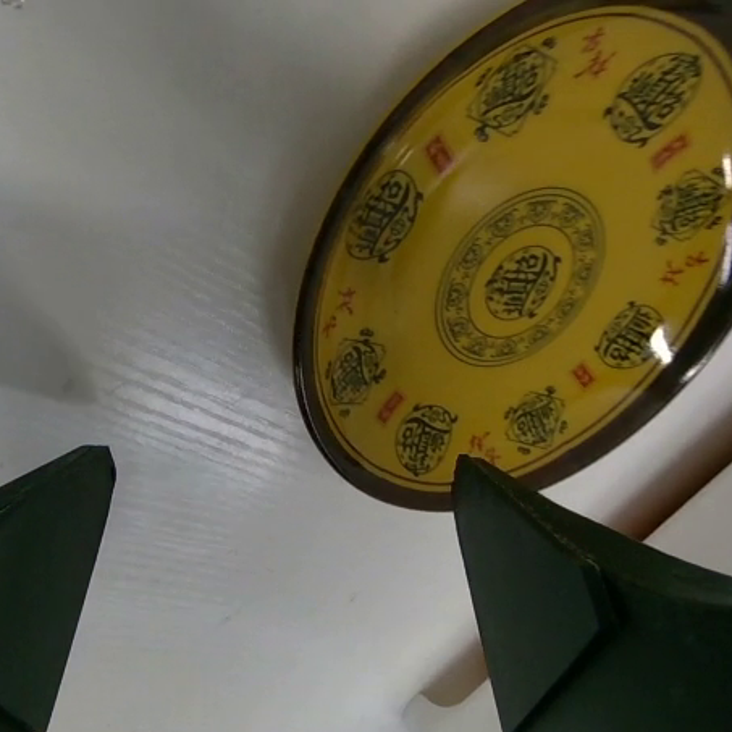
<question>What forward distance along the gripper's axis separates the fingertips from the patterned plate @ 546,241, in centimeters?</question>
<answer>Approximately 5.9 centimeters.</answer>
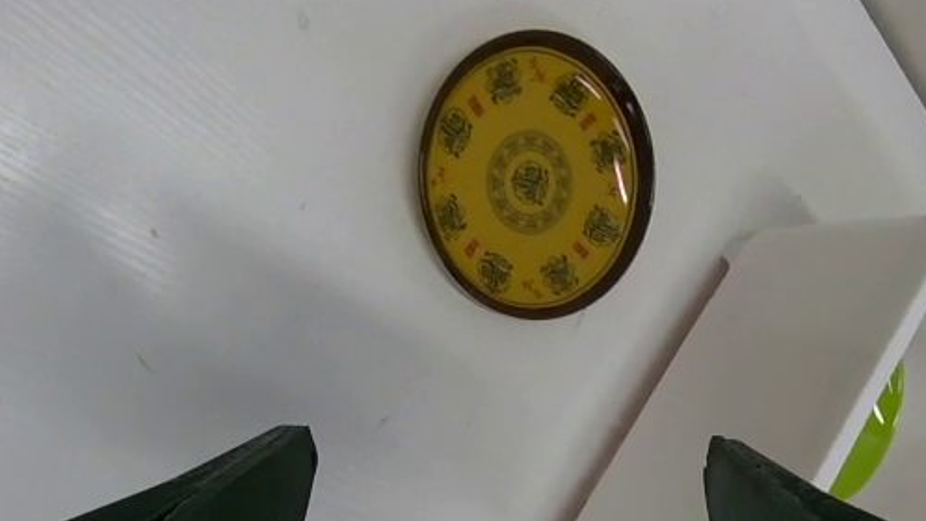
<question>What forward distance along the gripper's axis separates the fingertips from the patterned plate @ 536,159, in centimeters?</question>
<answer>Approximately 25.8 centimeters.</answer>
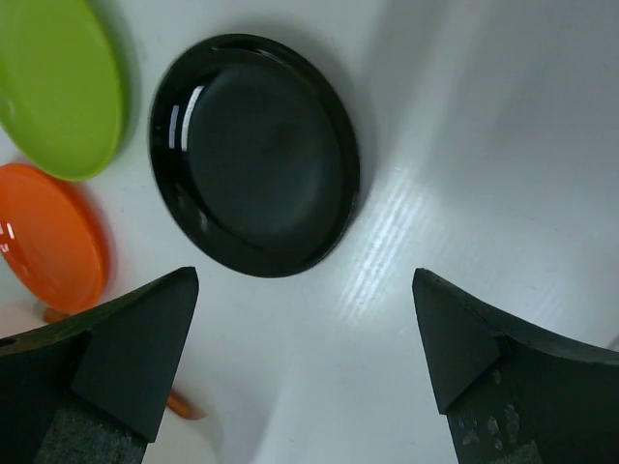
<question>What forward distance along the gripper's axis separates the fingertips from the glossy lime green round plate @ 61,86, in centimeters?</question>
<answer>Approximately 18.3 centimeters.</answer>
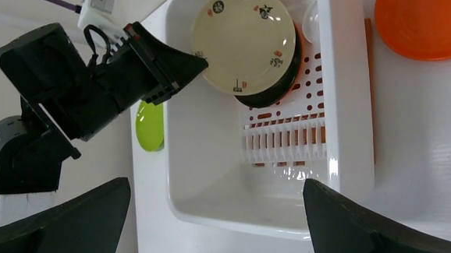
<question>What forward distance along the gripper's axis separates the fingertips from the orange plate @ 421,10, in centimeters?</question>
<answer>Approximately 28.6 centimeters.</answer>
